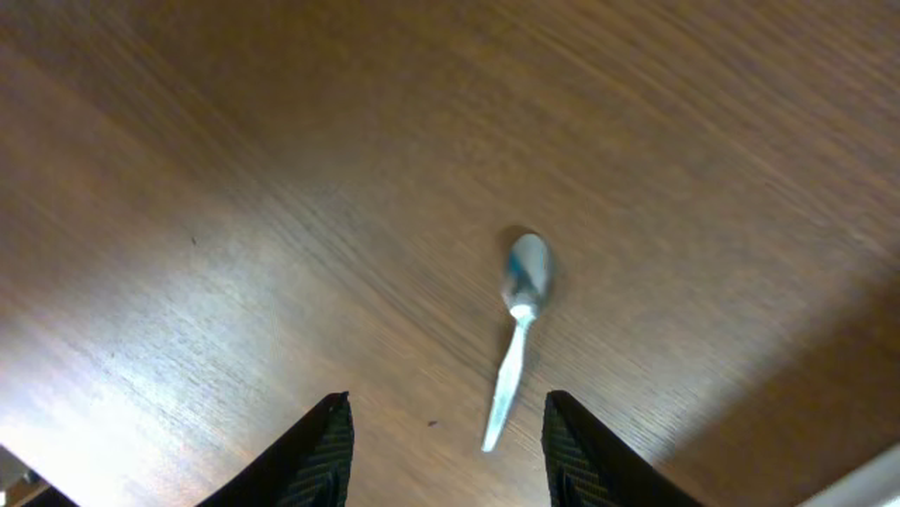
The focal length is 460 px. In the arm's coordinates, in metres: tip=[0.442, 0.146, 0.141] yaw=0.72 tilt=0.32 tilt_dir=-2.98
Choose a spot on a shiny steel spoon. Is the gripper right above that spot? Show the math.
Shiny steel spoon: pixel (526, 283)
Where the gripper would land: (529, 241)
Error right in the image ≈ 0.000 m
Error up in the image ≈ -0.023 m
Image right, in the arm's axes = (cos(yaw), sin(yaw)) = (cos(0.72), sin(0.72)) = (0.752, 0.659)
Image up, in the arm's axes = (-sin(yaw), cos(yaw)) = (-0.659, 0.752)
Move = error right · image right + error up · image up = 0.000 · (0.752, 0.659) + (-0.023) · (-0.659, 0.752) = (0.015, -0.017) m
Target = tip + move = (0.442, 0.146) + (0.015, -0.017) = (0.457, 0.129) m
Length of the move = √(0.015² + (-0.017)²) = 0.023 m
Lined up (within 0.02 m)? 0.023 ≥ 0.02, so no
